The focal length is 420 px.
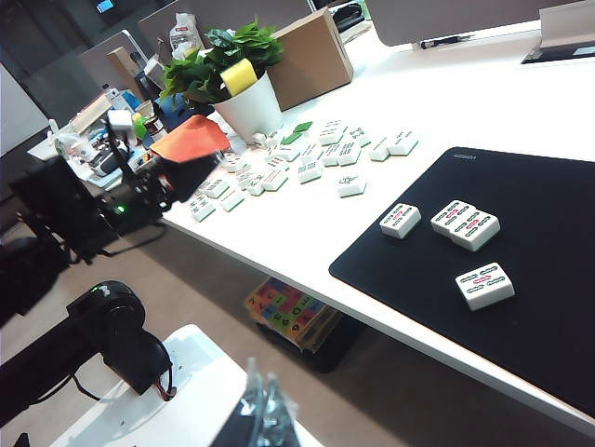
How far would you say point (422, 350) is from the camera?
0.437 m

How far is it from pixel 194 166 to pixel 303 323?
34.52 inches

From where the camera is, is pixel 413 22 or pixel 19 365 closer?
pixel 19 365

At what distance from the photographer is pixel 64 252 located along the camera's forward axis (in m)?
0.466

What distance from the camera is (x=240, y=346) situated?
1.627 meters

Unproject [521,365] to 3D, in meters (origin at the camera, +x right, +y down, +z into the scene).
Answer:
(0.187, 0.123, 0.364)

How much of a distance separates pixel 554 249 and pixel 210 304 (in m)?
1.664

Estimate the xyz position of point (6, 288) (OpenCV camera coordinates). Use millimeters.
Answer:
(-305, 68, 436)

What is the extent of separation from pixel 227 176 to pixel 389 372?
2.484ft

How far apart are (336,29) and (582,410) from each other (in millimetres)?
945

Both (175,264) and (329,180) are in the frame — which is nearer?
(329,180)

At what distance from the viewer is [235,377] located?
505 mm

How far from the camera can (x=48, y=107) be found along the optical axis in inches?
159.82

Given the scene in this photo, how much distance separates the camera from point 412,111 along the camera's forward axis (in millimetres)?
813

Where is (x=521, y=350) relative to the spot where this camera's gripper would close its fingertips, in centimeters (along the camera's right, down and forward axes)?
(20.0, 7.5, 27.7)

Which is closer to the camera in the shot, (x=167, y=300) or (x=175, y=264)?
(x=167, y=300)

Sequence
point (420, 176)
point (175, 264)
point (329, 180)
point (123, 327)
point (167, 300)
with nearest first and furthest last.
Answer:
point (123, 327) → point (420, 176) → point (329, 180) → point (167, 300) → point (175, 264)

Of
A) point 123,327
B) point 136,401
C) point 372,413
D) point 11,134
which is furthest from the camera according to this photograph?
point 11,134

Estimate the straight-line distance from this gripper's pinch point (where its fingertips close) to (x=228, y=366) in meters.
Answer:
0.459

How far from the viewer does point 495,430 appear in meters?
1.023

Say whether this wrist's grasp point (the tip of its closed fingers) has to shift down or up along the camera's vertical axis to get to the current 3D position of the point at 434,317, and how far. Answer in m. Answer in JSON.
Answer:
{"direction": "down", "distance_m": 0.061}

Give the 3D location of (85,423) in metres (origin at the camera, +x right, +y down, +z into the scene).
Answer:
(-0.291, 0.268, 0.566)

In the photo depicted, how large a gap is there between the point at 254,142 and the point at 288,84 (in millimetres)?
196

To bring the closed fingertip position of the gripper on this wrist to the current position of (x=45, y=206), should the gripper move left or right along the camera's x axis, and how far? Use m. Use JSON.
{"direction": "left", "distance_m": 0.260}

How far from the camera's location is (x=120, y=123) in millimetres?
484

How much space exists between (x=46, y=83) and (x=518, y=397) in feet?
15.507

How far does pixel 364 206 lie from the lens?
0.648 meters
